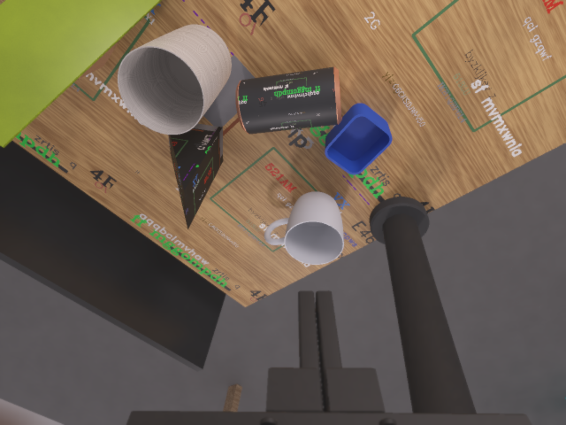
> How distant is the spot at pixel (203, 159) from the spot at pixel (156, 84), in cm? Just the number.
10.4
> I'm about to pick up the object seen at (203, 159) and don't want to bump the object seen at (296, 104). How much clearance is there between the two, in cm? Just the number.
4.7
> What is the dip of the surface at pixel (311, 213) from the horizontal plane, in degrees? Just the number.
89
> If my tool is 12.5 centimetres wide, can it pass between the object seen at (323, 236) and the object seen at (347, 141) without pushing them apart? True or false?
False.
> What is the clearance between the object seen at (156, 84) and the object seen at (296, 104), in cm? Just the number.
1.6
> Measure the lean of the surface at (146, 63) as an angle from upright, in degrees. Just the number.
1
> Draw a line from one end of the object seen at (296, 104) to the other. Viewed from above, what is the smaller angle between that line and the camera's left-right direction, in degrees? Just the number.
10
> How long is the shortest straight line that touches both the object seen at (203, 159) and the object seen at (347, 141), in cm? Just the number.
14.8
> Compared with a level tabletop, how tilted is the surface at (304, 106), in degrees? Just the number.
7
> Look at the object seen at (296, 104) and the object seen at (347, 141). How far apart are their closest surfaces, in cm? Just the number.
0.9
